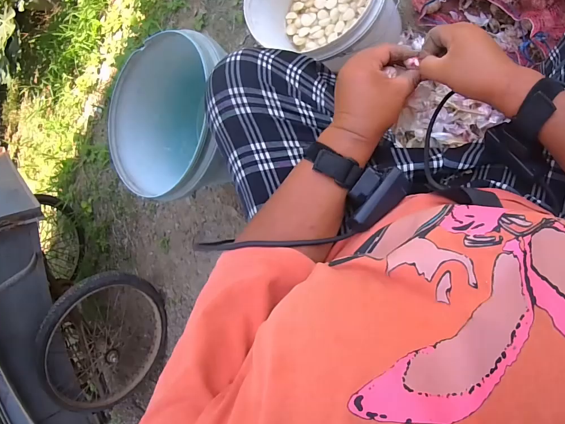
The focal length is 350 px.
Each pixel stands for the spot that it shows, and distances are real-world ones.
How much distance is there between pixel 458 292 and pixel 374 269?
0.06 m

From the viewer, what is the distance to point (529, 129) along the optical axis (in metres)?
0.23

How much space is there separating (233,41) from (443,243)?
88.1cm

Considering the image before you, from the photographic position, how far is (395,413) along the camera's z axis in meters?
0.14

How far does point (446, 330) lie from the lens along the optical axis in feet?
0.60

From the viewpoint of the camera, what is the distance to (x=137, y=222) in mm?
1188

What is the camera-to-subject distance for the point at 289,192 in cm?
33.4

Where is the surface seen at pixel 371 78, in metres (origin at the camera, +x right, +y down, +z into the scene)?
(0.079, -0.126, 0.300)

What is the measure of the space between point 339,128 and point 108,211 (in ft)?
4.07

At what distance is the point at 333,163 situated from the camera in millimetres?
311

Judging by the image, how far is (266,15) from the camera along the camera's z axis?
60.1 centimetres

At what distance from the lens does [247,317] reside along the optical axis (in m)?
0.26

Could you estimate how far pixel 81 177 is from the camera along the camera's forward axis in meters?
1.37

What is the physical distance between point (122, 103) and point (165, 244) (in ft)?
1.89

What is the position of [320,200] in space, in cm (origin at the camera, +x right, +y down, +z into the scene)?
(3.5, -1.1, 31.8)

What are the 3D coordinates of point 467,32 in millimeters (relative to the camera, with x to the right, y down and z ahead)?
(161, -169, 255)

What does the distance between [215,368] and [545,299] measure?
0.21 metres

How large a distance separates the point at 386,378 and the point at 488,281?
0.294 feet
